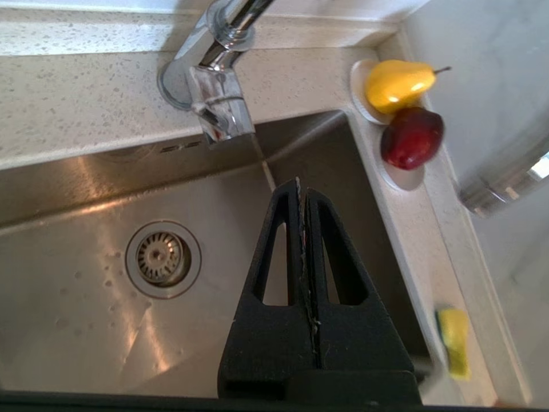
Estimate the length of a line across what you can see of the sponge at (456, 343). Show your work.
Real size ≈ 10.8 cm
Opposite edges: (451, 308), (463, 379)
Size in the image = √((463 - 451)² + (379 - 308)²) = 72 px
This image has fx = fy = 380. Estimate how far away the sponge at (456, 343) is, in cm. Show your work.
Distance from the camera = focal length × real size / size in the image = 380 × 10.8 / 72 = 57.0 cm
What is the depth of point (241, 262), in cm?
64.8
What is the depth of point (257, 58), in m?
0.455
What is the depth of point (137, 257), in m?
0.552
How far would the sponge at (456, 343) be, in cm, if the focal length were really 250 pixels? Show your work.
Distance from the camera = focal length × real size / size in the image = 250 × 10.8 / 72 = 37.5 cm
